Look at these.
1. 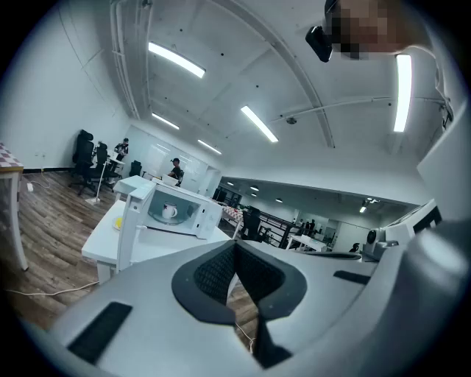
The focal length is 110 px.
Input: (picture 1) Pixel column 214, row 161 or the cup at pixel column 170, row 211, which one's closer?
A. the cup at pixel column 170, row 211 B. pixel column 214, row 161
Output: A
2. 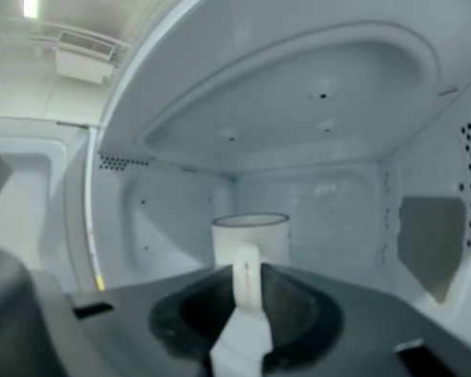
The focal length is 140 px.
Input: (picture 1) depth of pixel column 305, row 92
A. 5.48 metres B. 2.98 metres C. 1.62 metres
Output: C
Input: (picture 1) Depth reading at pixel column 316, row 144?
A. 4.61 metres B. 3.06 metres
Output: B
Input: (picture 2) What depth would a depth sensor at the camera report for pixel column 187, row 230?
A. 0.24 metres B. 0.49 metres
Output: A
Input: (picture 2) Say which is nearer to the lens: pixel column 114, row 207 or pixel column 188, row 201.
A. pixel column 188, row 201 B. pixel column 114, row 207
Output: B
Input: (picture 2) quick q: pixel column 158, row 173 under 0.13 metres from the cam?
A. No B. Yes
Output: A
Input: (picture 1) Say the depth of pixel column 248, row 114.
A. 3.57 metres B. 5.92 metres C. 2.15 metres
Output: C
